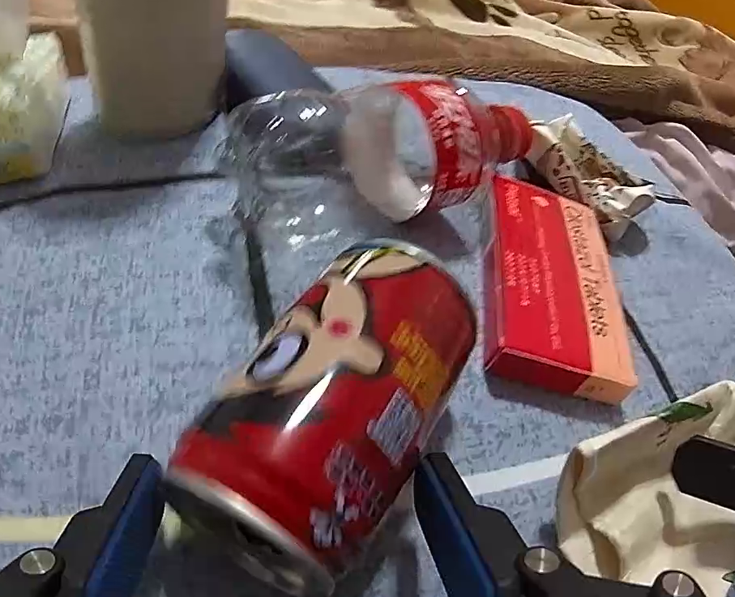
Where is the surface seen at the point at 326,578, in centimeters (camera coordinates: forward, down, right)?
(8.9, 5.6, -0.7)

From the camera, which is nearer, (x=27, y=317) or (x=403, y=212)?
(x=27, y=317)

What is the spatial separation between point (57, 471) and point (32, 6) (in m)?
0.700

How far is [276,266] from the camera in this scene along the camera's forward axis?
0.187 metres

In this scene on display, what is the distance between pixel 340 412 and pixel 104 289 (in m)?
0.115

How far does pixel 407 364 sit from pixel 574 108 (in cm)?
35.6

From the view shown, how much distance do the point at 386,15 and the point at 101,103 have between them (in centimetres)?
53.1

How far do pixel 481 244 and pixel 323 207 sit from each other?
72 mm

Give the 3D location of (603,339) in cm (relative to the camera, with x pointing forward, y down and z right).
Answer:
(17.4, 1.4, 9.0)

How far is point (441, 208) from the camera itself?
21.0 cm

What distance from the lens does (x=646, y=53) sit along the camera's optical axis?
0.823 m

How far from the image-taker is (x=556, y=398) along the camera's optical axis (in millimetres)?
170

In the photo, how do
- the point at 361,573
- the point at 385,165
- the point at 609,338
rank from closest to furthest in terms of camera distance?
the point at 361,573, the point at 609,338, the point at 385,165

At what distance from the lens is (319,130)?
16.5cm

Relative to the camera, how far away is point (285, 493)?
0.086 m

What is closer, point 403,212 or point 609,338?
point 609,338

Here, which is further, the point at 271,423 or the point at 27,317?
the point at 27,317

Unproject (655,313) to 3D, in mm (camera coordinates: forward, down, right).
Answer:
(215, 5, 142)

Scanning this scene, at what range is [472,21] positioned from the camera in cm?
72.6

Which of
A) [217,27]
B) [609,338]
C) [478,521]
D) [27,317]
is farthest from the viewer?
[217,27]

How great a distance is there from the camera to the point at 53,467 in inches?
4.58

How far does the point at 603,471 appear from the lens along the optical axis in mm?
130

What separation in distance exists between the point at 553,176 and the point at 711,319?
118 millimetres
